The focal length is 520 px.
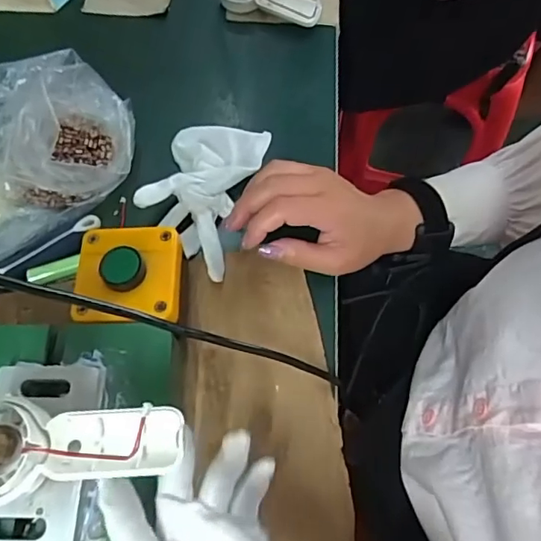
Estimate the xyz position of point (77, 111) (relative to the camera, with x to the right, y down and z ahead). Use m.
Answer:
(-0.166, -0.137, 0.436)

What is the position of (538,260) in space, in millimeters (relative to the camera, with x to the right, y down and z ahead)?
(157, -7, 310)

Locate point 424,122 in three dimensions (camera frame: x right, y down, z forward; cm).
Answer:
(41.4, -40.0, 137.3)

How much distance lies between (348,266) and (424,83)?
565 mm

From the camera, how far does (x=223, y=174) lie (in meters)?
0.426

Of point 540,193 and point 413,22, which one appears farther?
point 413,22

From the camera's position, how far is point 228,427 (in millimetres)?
375

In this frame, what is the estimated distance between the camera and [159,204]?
40.9 centimetres

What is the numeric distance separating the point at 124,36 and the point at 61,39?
6.3 centimetres

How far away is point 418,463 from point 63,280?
290 mm

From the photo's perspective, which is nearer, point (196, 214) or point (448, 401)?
point (448, 401)

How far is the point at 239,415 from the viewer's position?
37.8 cm

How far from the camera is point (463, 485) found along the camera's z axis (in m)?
0.336

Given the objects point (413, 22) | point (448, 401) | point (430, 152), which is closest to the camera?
point (448, 401)

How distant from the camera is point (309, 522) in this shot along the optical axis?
0.352 meters

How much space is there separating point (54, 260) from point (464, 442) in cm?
31.9

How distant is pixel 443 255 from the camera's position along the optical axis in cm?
47.2

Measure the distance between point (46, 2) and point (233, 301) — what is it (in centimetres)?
38.4

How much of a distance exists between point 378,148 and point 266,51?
0.971 m

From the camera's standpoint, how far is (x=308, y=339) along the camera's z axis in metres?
0.398

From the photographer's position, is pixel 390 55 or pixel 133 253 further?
pixel 390 55

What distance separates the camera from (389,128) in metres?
1.379

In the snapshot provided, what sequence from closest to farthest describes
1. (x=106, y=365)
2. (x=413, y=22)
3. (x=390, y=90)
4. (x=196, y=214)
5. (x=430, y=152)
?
(x=106, y=365)
(x=196, y=214)
(x=413, y=22)
(x=390, y=90)
(x=430, y=152)
